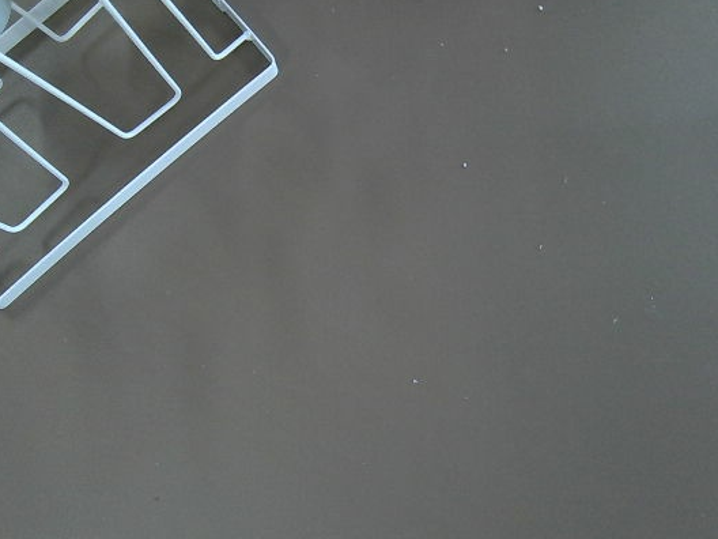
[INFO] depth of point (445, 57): 39.5 centimetres.
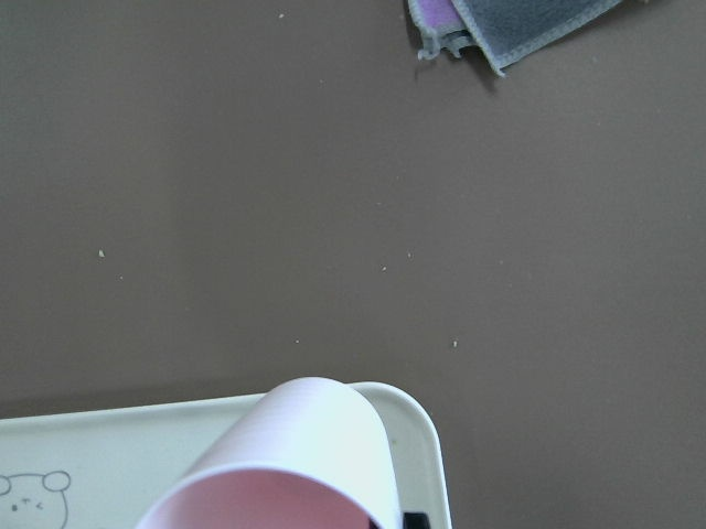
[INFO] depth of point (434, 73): 26.7 centimetres.
